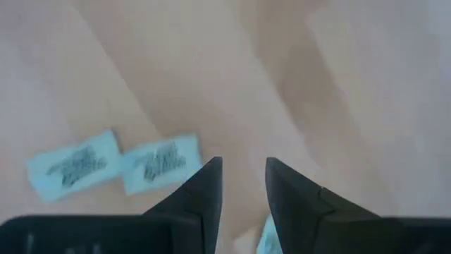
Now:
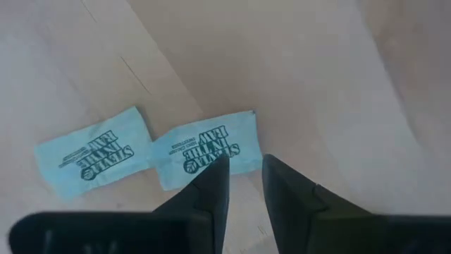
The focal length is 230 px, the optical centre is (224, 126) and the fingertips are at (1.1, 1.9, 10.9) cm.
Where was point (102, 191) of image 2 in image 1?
[77, 195]
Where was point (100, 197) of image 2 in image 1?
[75, 200]
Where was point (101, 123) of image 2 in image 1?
[83, 141]
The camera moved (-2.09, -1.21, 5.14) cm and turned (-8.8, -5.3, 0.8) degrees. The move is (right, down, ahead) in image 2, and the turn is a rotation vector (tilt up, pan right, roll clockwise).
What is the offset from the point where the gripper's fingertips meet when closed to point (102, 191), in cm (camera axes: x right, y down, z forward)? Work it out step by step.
In image 1: (77, 195)
Lens distortion: small
Without the rotation = (77, 195) rotated by (8.8, 5.3, -0.8) degrees = (110, 157)
Parallax in y = 157 − 191 = -34 px
Pixels from centre = 157 − 126 = 31 px
Depth = (focal length × move down − pixels from centre × move ahead) / parallax = (230 × (-1.21) − 31 × 5.14) / (-34) = (-278.3 − 159.34) / (-34) = -437.64 / (-34) = 12.9 cm
Right of the camera = (x − centre x) × depth / focal length = (102 − 224) × 12.9 / 230 = -6.8 cm
Down from the camera = (y − centre y) × depth / focal length = (191 − 126) × 12.9 / 230 = 3.6 cm
Offset = (right, down, depth) − fingertips = (-6.8, 3.6, 12.9) − (1.1, 1.9, 10.9) = (-7.9, 1.7, 2.0) cm
Between the fingers? no
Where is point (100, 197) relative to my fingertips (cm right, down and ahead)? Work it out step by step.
In image 1: (75, 200)
Lens distortion: small
Without the rotation = (75, 200) rotated by (8.8, 5.3, -0.8) degrees = (109, 162)
Parallax in y = 162 − 197 = -35 px
Pixels from centre = 162 − 126 = 36 px
Depth = (focal length × move down − pixels from centre × move ahead) / parallax = (230 × (-1.21) − 36 × 5.14) / (-35) = (-278.3 − 185.04) / (-35) = -463.34 / (-35) = 13.2 cm
Right of the camera ≈ -7.2 cm
Down from the camera ≈ 4.2 cm
Offset = (right, down, depth) − fingertips = (-7.2, 4.2, 13.2) − (1.1, 1.9, 10.9) = (-8.3, 2.3, 2.3) cm
Between the fingers? no
